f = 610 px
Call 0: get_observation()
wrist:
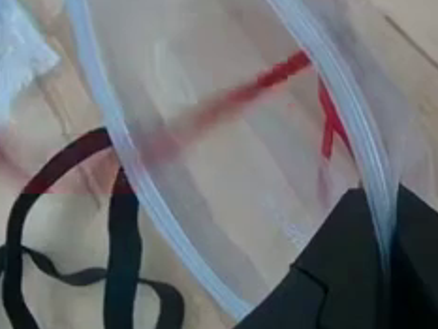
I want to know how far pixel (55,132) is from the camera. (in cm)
40.4
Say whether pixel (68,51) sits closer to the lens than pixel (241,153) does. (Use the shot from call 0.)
No
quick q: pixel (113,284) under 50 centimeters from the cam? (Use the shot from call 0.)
Yes
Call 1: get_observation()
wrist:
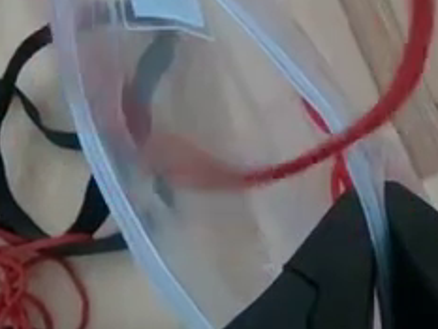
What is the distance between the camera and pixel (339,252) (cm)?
7.6
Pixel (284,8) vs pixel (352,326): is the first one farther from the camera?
Yes
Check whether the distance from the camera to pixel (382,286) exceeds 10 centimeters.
No
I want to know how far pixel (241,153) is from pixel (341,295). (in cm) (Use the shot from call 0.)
23.2
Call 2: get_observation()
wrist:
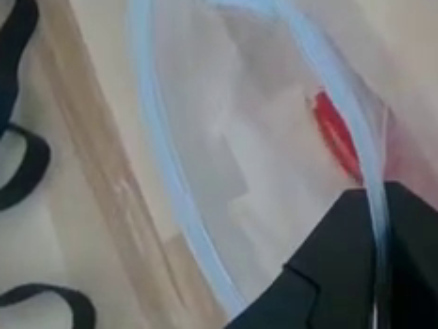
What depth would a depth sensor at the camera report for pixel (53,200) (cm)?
30.0
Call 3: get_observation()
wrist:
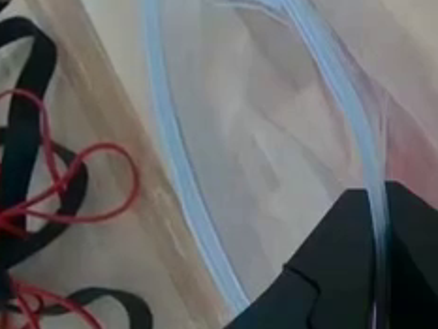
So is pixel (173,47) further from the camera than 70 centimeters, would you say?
No
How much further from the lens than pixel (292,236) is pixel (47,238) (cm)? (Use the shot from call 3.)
5.7
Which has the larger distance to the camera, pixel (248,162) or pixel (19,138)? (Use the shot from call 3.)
pixel (19,138)
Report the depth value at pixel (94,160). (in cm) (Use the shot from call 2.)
29.7
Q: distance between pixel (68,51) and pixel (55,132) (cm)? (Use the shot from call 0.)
5.8
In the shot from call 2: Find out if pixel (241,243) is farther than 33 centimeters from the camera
No
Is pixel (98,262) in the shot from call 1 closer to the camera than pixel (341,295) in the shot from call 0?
No
